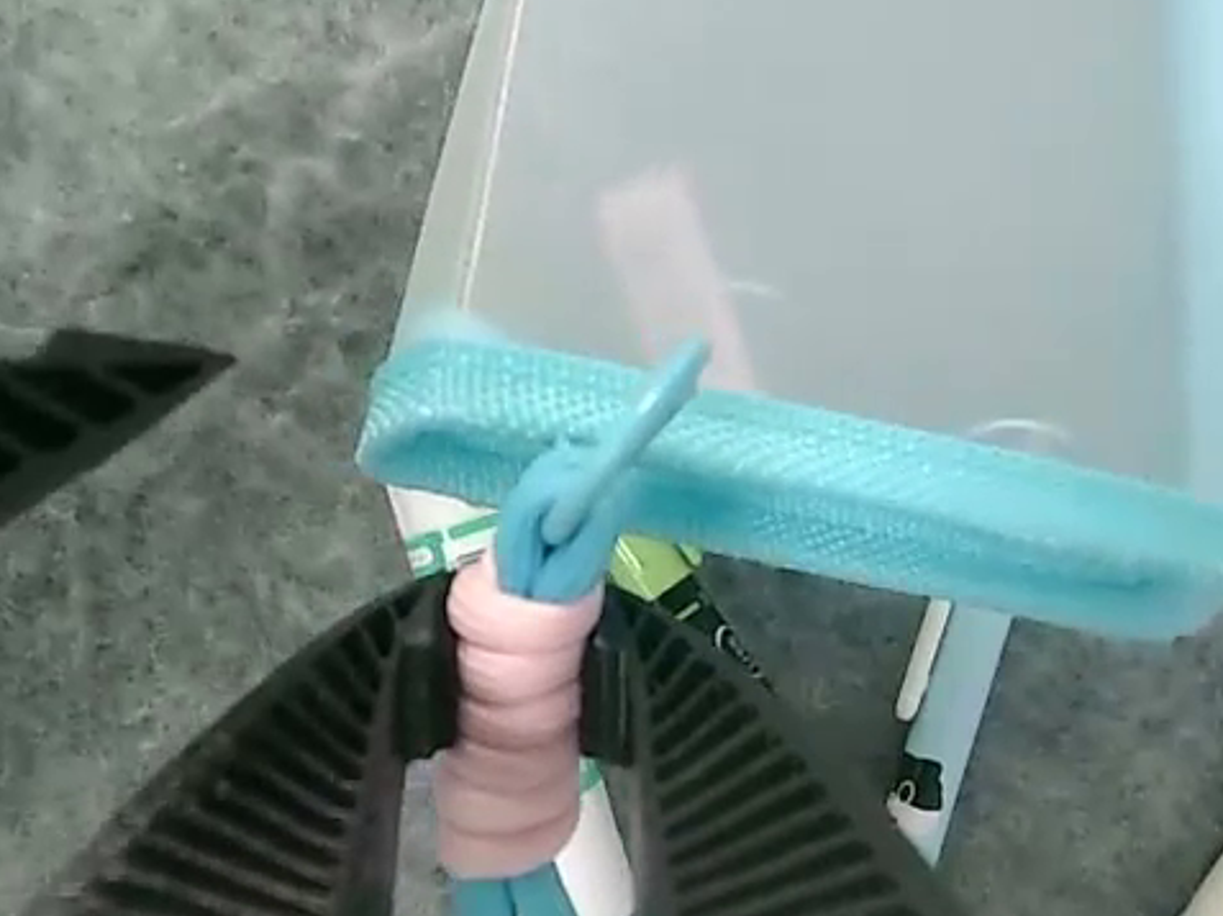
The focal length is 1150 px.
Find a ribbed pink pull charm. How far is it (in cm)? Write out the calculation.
Location: (508, 783)
Edges: (494, 875), (524, 602)
Apparent size = √((524 − 494)² + (875 − 602)²) = 275 px
Actual size ≈ 3.1 cm
Distance = focal length × actual size ÷ apparent size = 1150 × 3.1 ÷ 275 = 13.0 cm
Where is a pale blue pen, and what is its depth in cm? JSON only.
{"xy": [952, 663], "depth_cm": 20.4}
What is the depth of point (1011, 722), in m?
0.21
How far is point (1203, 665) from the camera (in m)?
0.21
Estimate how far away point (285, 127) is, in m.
0.21
